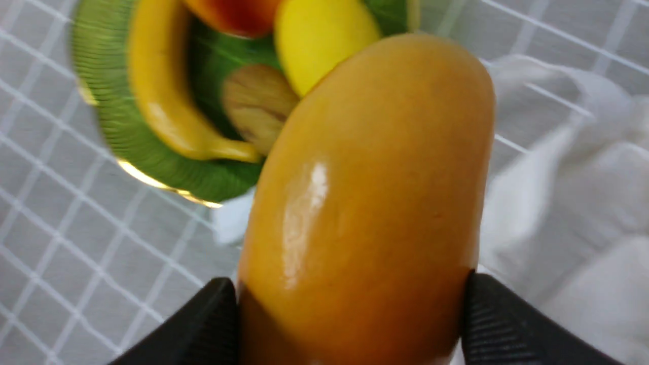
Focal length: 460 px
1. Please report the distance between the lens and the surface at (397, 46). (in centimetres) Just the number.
10.3
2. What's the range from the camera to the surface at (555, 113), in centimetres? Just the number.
28.6
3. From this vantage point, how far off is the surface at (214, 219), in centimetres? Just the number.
27.0
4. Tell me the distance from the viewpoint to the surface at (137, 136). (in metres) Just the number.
0.281
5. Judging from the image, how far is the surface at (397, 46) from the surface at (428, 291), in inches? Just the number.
2.1
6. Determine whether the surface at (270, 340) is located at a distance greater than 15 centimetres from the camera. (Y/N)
N
